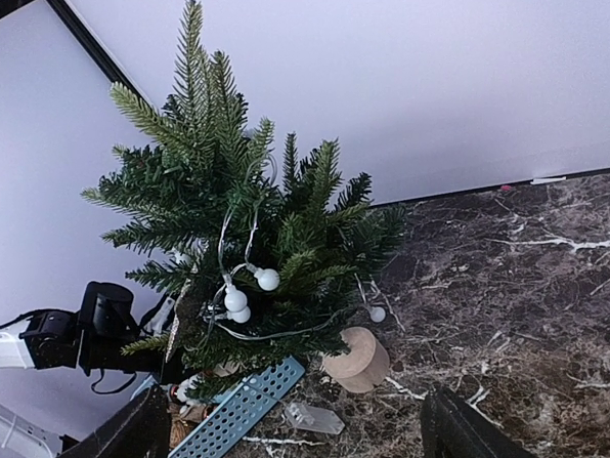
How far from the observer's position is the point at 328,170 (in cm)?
26.0

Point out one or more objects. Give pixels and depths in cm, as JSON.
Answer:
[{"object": "tree", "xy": [253, 232], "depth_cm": 23.8}]

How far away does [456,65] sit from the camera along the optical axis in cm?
46.4

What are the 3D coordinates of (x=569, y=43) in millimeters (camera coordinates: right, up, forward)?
(372, 259, 347)

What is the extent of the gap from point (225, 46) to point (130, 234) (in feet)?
1.711

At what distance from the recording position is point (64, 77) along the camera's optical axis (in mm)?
692

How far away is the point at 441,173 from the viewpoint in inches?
24.46

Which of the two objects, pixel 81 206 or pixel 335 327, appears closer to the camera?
pixel 335 327

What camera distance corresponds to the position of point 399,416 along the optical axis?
1.201 feet

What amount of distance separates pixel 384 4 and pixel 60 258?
820 mm

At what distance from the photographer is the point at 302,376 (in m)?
0.498

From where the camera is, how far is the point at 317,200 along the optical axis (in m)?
0.271

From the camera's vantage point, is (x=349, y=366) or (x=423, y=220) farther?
(x=423, y=220)

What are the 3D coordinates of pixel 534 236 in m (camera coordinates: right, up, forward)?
(0.330, -0.010, 0.430)

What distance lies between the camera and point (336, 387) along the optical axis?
1.477 feet

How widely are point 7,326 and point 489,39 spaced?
815 millimetres

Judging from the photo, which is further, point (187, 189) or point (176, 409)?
point (176, 409)

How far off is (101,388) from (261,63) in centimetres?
82.0
